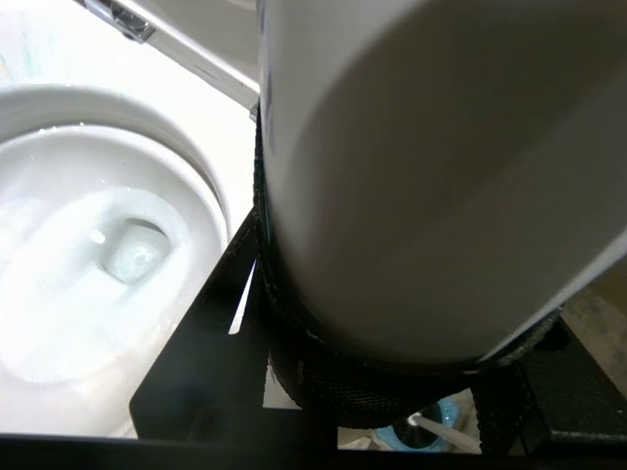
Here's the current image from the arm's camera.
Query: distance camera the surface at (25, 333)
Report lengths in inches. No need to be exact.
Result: 18 inches.
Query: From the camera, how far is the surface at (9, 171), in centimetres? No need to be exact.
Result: 43 centimetres.
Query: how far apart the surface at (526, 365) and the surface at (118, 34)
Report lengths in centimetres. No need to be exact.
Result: 44 centimetres.
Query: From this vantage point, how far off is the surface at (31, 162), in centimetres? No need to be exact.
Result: 44 centimetres.
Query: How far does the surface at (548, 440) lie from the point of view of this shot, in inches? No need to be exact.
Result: 3 inches.
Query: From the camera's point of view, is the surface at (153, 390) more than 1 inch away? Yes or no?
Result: Yes.
